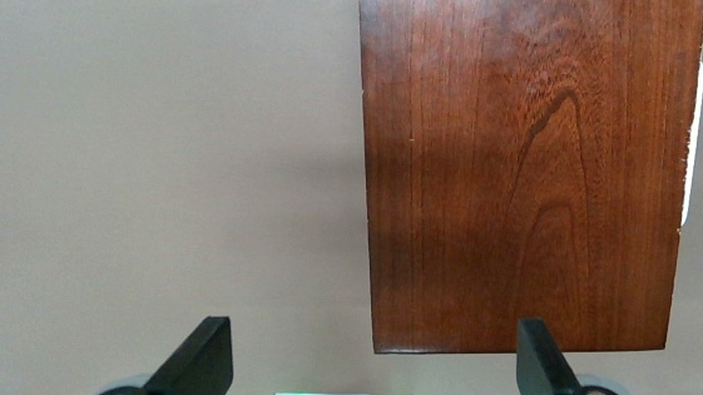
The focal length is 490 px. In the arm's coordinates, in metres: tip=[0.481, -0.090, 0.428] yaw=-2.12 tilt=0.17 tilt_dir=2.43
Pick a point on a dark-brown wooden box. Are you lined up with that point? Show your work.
Dark-brown wooden box: pixel (530, 60)
Going straight down, the gripper lands at: (399, 153)
Offset right in the image ≈ 0.100 m
Offset up in the image ≈ 0.070 m
Image right, in the arm's axes = (cos(yaw), sin(yaw)) = (cos(-2.12), sin(-2.12)) = (-0.522, -0.853)
Image up, in the arm's axes = (-sin(yaw), cos(yaw)) = (0.853, -0.522)
Move = offset right × image right + offset up × image up = 0.100 × (-0.522, -0.853) + 0.070 × (0.853, -0.522) = (0.008, -0.122) m
Target = tip + move = (0.481, -0.090) + (0.008, -0.122) = (0.489, -0.212) m
Distance to move = √(0.008² + (-0.122)²) = 0.122 m
Lined up (within 0.02 m)? 0.122 ≥ 0.02, so no
